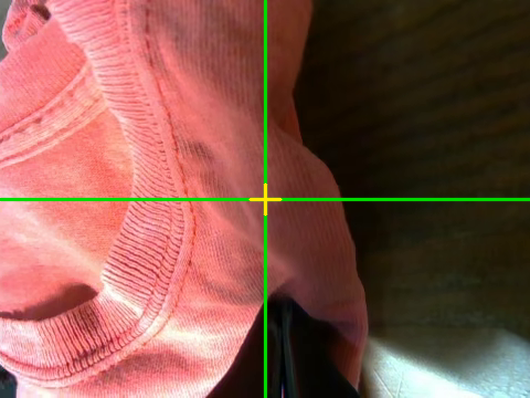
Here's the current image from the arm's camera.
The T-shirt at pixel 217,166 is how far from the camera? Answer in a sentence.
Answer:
The T-shirt at pixel 217,166 has a depth from the camera of 0.094 m.
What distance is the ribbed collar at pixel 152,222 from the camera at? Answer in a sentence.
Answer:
Measured from the camera, the ribbed collar at pixel 152,222 is 0.109 m away.
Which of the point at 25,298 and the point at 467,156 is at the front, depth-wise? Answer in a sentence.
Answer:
From the camera's viewpoint, the closer of the point at 25,298 and the point at 467,156 is the point at 467,156.
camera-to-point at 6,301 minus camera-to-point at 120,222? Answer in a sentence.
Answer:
Seen from the camera, the point at 6,301 lies further off than the point at 120,222 by about 0.026 m.
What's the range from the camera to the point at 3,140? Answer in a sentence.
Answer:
From the lens, the point at 3,140 is about 0.126 m away.
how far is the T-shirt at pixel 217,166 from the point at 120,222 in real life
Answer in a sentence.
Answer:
A string stretched from the point at 120,222 to the T-shirt at pixel 217,166 would measure 0.047 m.
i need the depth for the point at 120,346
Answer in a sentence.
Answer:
The distance between the lens and the point at 120,346 is 0.122 m.
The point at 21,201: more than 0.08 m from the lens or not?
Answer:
Yes
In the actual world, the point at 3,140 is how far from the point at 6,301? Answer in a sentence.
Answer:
Going straight from the point at 3,140 to the point at 6,301 covers 0.065 m.
